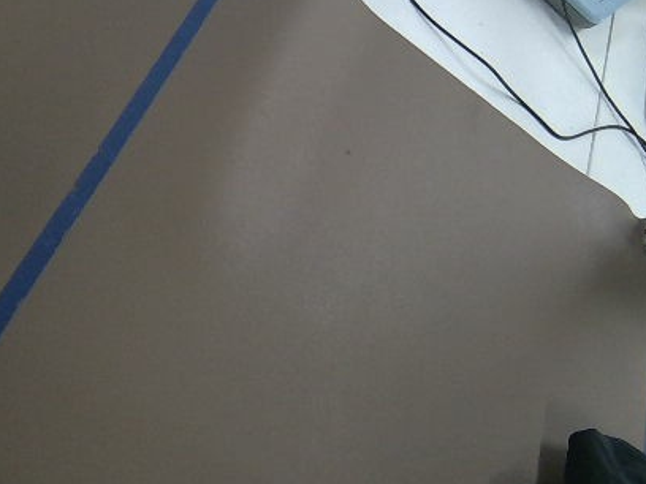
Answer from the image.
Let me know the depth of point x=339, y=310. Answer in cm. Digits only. 41.0
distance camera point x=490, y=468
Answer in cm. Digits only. 42.9
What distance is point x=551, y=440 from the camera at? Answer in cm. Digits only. 46.2
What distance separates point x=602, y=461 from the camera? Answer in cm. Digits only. 44.4
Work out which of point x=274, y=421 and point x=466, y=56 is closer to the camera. point x=274, y=421
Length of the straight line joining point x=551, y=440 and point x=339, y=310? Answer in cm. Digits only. 16.2
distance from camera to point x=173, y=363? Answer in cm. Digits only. 34.8
